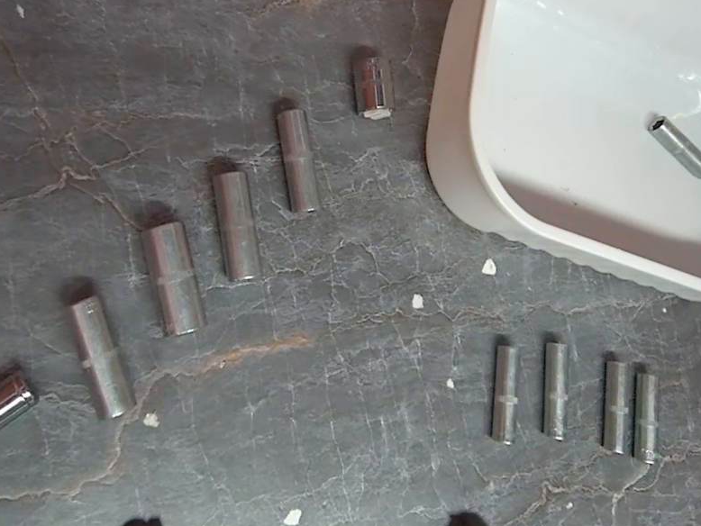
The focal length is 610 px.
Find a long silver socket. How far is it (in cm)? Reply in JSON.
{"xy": [167, 238], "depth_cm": 26.8}
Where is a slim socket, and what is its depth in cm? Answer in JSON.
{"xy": [293, 122], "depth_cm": 29.9}
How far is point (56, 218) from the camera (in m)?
0.270
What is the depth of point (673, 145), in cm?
38.2
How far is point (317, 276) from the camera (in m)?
0.305
